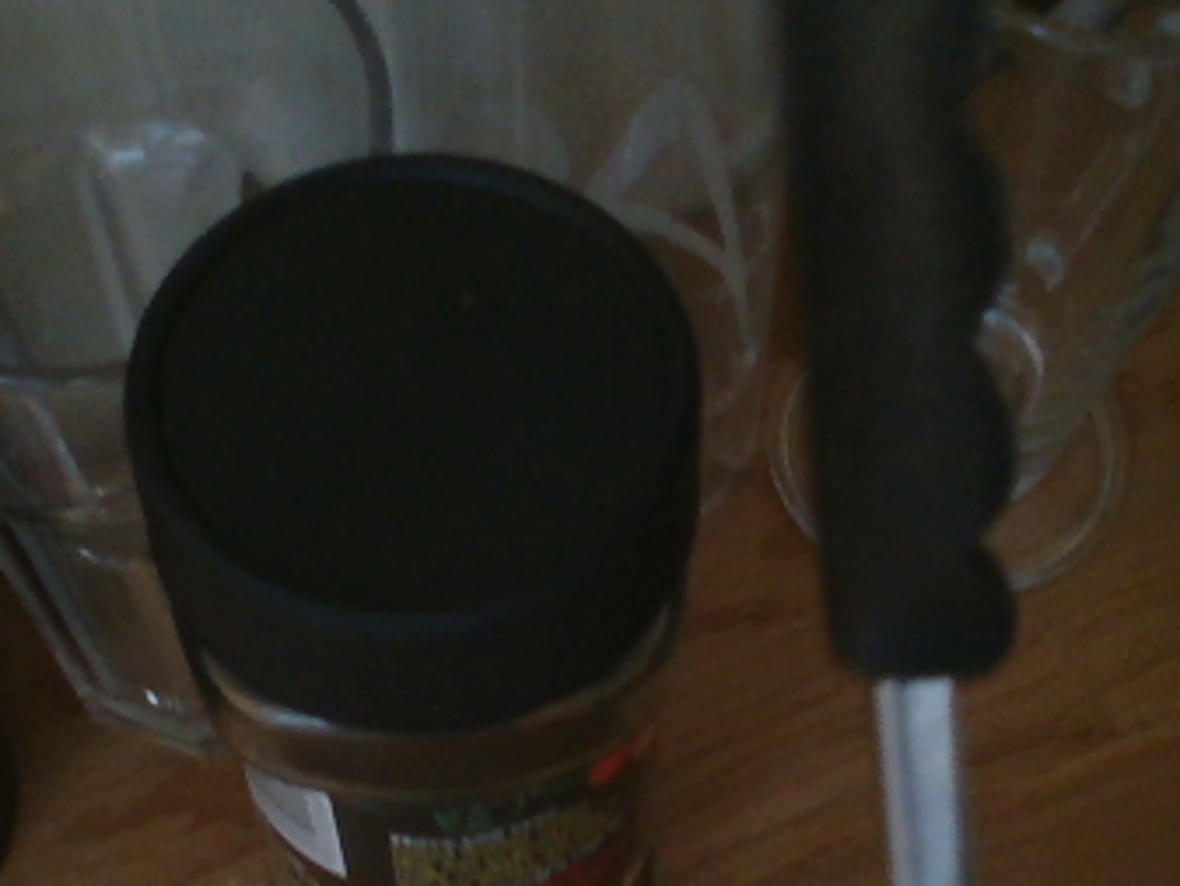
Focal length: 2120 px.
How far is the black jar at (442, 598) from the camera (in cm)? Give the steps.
Actual size ≈ 5.8 cm
Opposite edges: (173, 598), (677, 598)
Size in pixels = 677 - 173 = 504 px
Distance from the camera = focal length * actual size / size in pixels = 2120 * 5.8 / 504 = 24.4 cm
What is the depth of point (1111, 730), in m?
0.40
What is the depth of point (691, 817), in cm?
39.0
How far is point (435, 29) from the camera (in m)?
0.30
